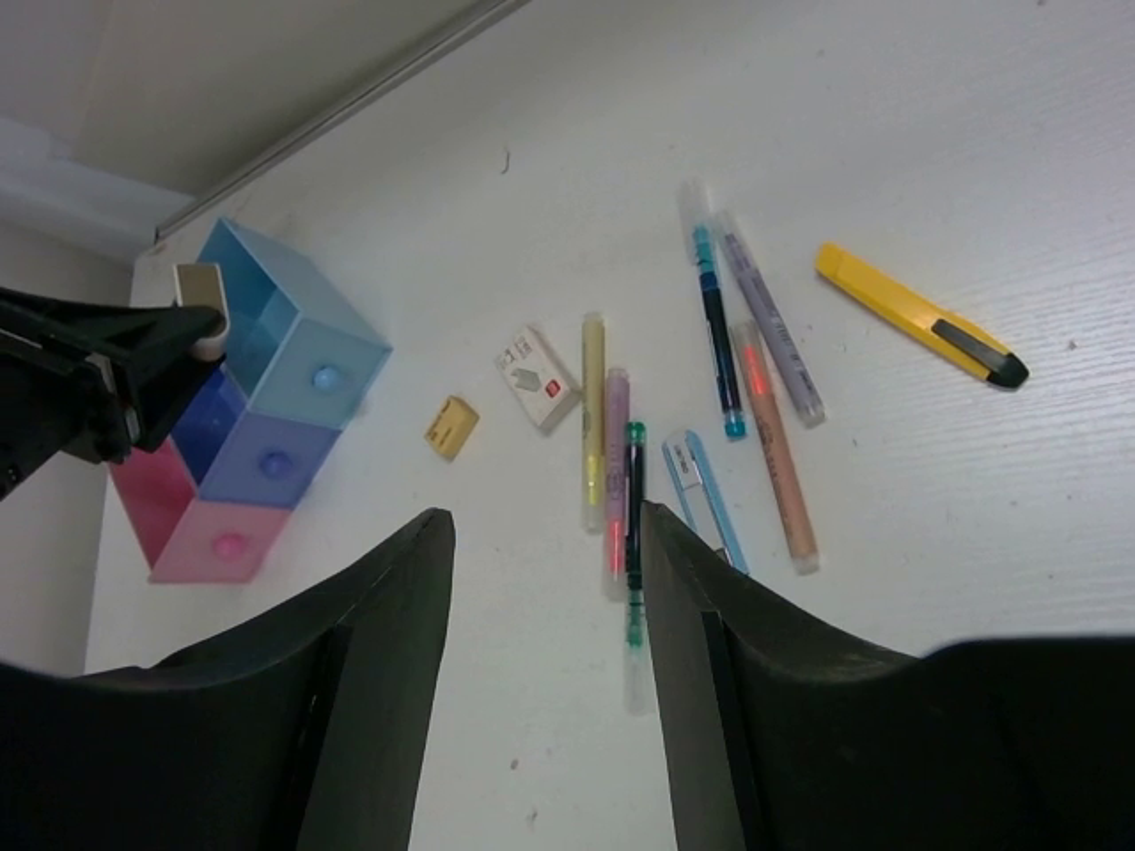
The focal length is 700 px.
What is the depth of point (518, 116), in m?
0.466
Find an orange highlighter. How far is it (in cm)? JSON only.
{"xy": [747, 337], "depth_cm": 33.5}
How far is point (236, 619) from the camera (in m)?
0.540
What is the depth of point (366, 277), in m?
0.526
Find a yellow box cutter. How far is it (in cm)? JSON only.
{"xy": [940, 328], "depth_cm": 28.5}
